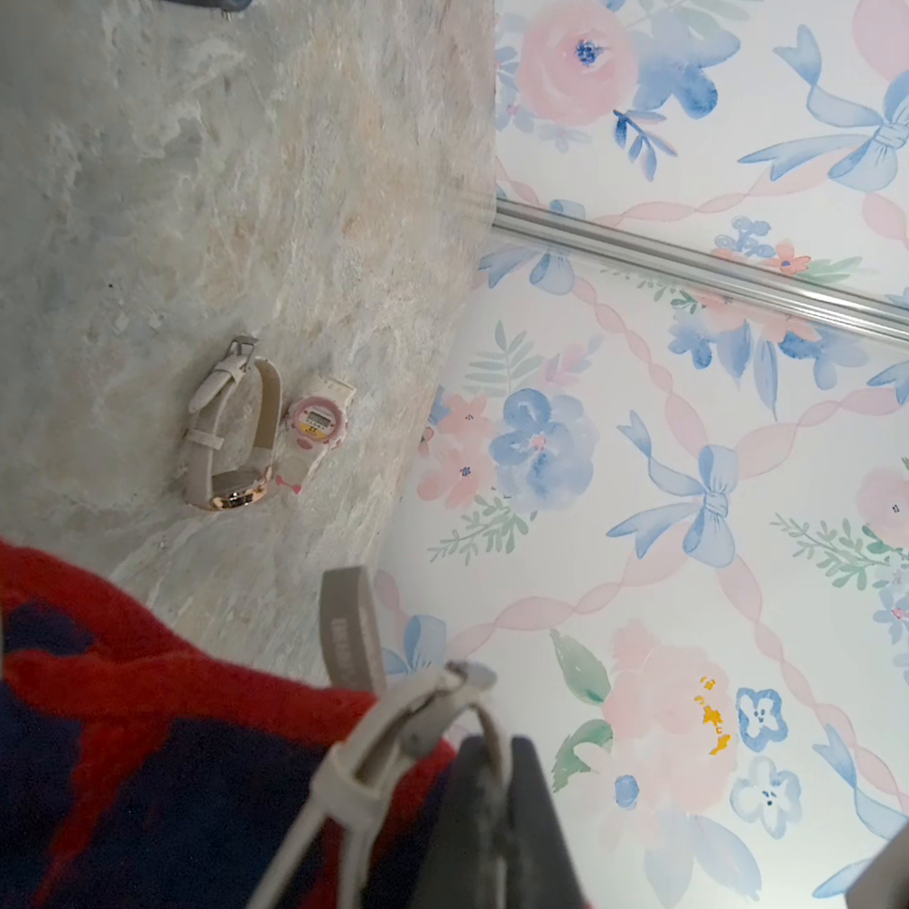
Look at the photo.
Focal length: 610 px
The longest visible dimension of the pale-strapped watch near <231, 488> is 2.8 in.
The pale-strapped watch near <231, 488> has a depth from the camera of 10.2 in.
